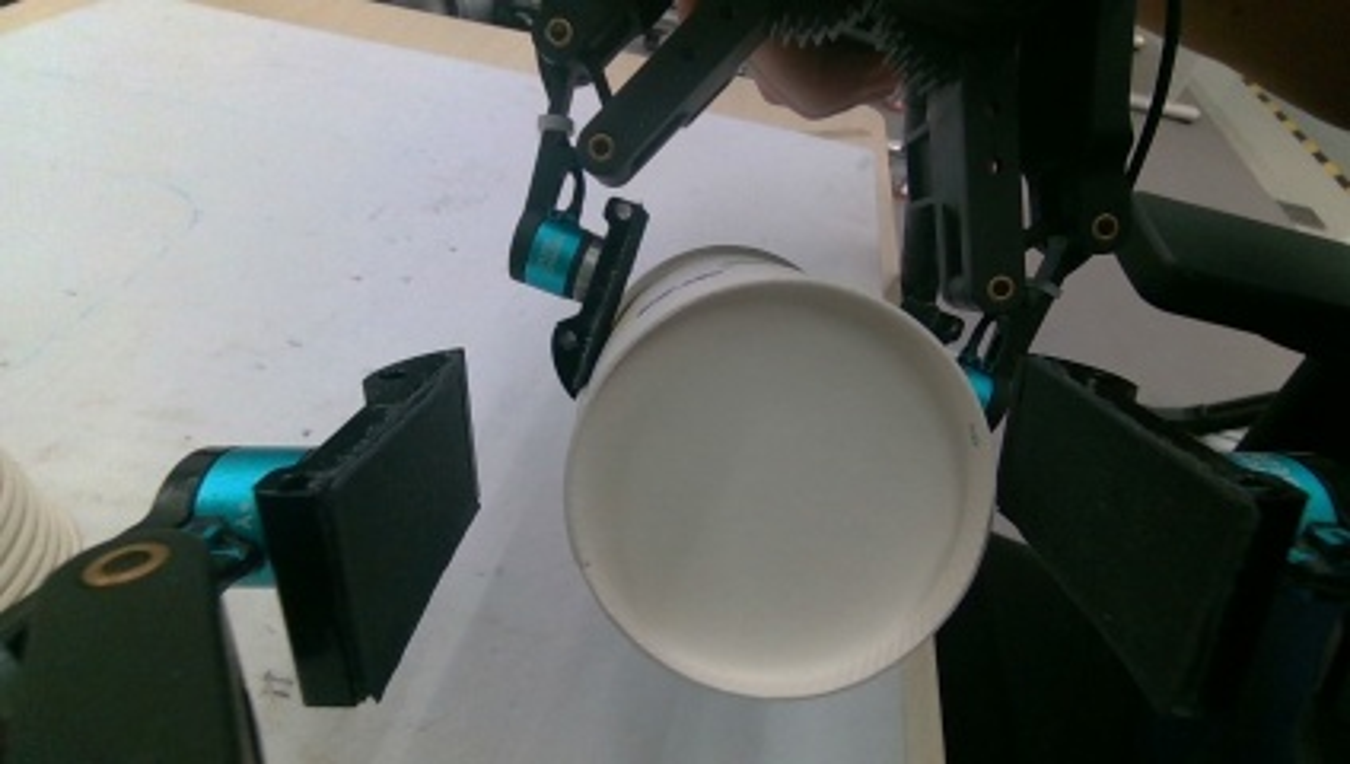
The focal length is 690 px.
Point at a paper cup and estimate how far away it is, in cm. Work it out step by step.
Pixel: (781, 456)
Edges: (694, 679), (857, 295)
Size in pixels = sqrt((857 - 694)^2 + (679 - 295)^2) = 417 px
Physical size: about 4.8 cm
Distance = focal length * physical size / size in pixels = 690 * 4.8 / 417 = 7.9 cm
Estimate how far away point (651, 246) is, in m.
0.330
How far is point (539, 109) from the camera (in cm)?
41.3
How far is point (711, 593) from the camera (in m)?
0.079
